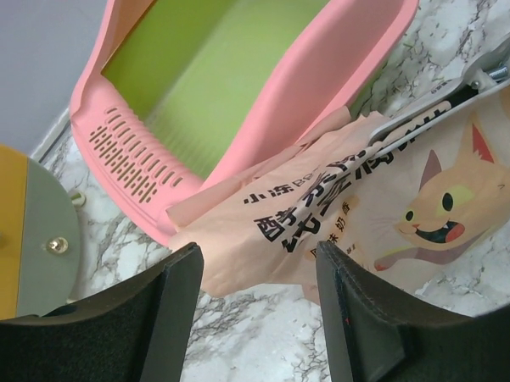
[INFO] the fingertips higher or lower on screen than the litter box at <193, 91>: lower
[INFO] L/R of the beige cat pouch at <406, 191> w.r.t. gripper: right
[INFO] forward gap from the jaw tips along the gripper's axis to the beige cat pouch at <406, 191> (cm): 5.8
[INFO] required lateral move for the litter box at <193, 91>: left
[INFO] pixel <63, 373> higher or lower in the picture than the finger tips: lower
